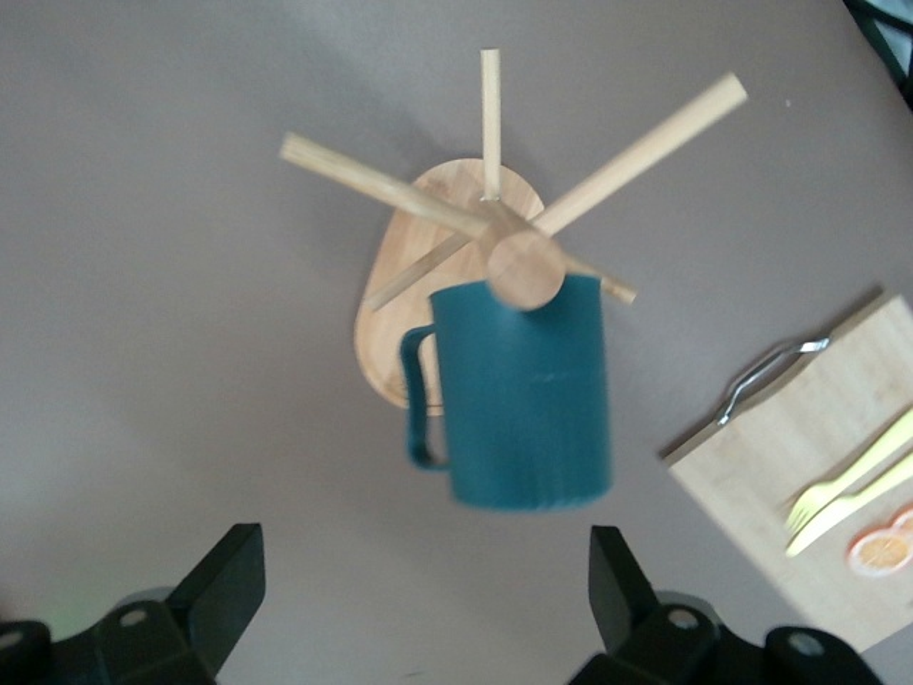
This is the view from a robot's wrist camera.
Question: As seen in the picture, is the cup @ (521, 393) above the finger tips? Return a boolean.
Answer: True

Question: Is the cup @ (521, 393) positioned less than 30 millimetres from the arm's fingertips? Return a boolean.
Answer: False

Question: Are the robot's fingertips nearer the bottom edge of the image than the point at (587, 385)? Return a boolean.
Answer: True

